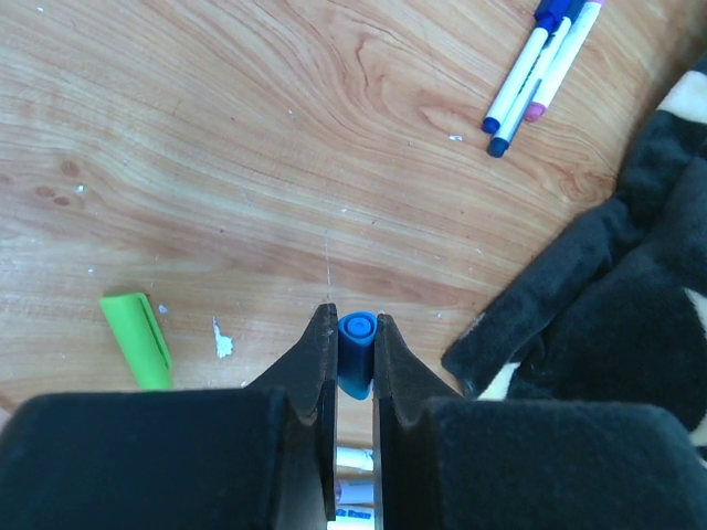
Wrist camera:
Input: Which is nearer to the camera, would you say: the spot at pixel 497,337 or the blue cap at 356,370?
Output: the blue cap at 356,370
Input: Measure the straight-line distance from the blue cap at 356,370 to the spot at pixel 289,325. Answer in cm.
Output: 7.2 centimeters
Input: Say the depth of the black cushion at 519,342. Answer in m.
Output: 0.250 meters
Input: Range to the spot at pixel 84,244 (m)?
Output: 0.150 meters
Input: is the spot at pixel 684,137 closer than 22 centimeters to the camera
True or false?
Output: false
